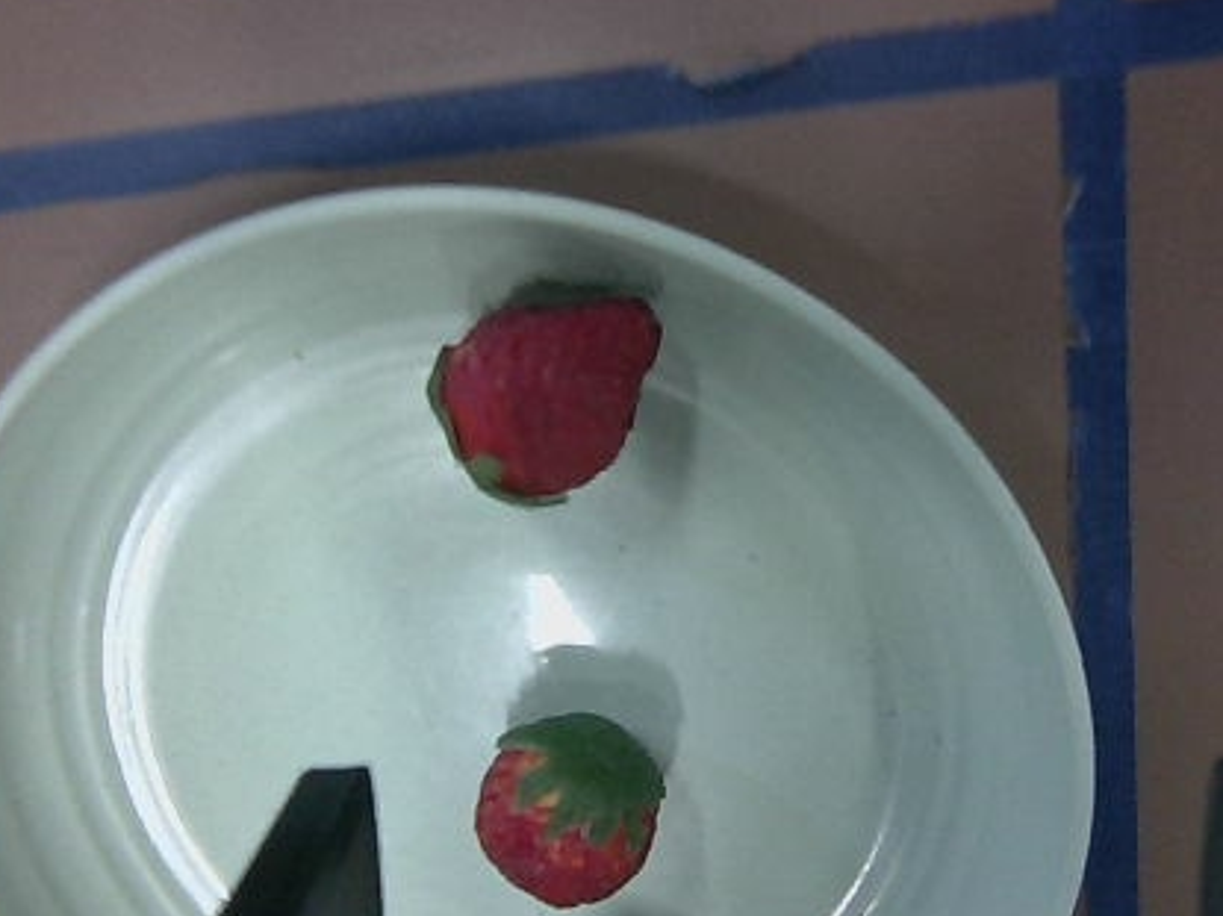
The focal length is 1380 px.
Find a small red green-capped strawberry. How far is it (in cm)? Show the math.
Pixel: (570, 796)
Edges: (533, 894), (606, 720)
Span in the image = sqrt((606 - 533)**2 + (894 - 720)**2) = 189 px
True span ~ 3.1 cm
Distance = focal length * true span / span in the image = 1380 * 3.1 / 189 = 22.6 cm
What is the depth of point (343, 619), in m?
0.241
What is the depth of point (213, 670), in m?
0.245
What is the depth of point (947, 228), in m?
0.217
